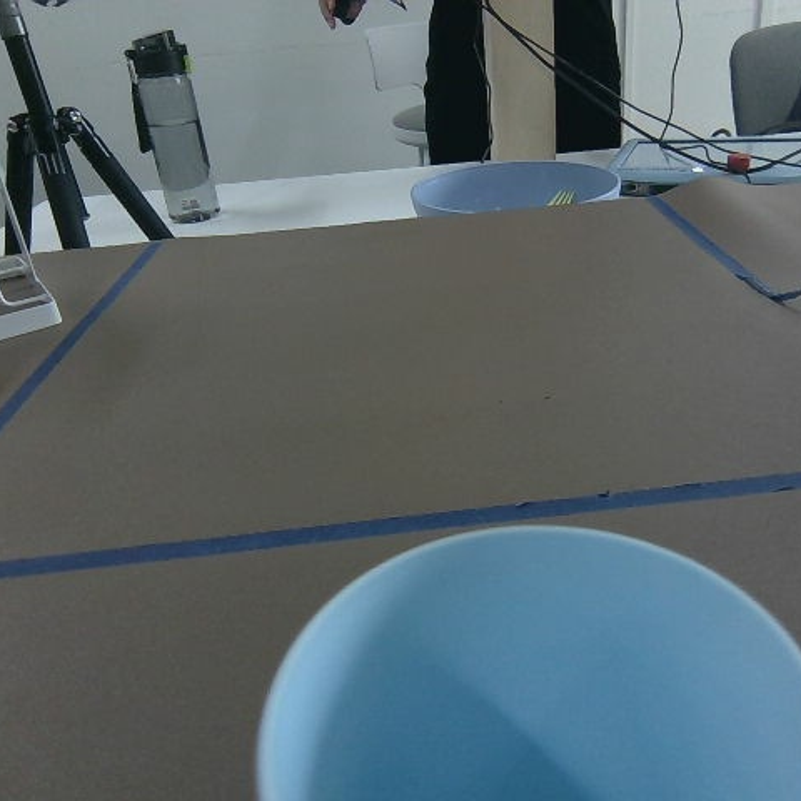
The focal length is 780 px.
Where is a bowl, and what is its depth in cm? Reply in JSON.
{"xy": [496, 184], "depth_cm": 80.1}
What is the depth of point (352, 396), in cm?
37.3
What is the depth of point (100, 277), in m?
0.552
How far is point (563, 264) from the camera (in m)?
0.514
